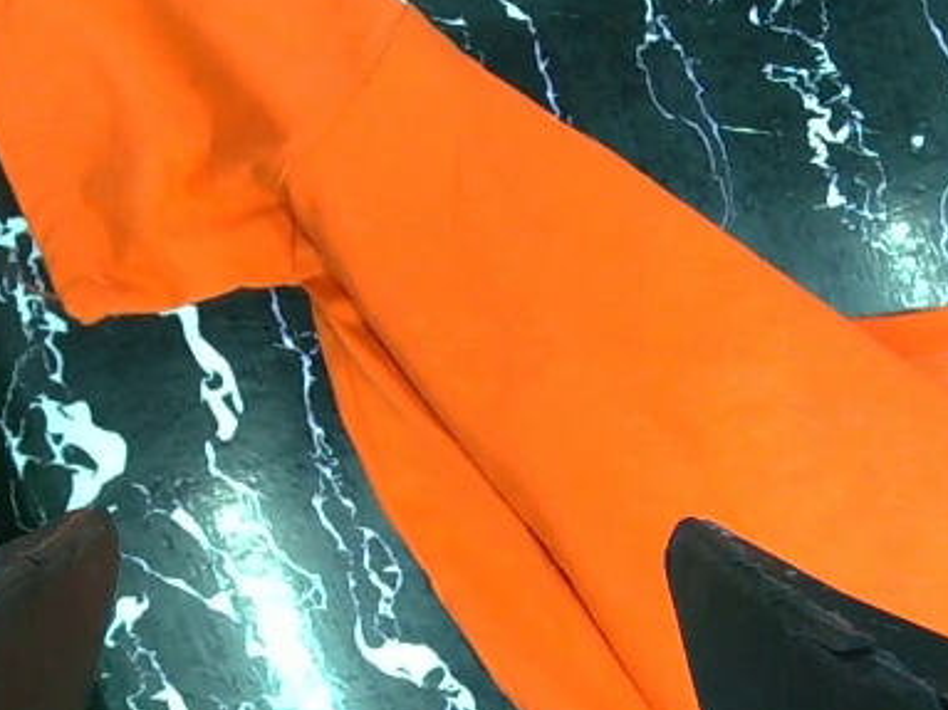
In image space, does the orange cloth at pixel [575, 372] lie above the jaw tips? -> Yes.
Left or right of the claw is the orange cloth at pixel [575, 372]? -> The answer is right.
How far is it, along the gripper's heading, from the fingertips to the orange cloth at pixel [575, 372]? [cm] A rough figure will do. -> Around 14 cm to go.
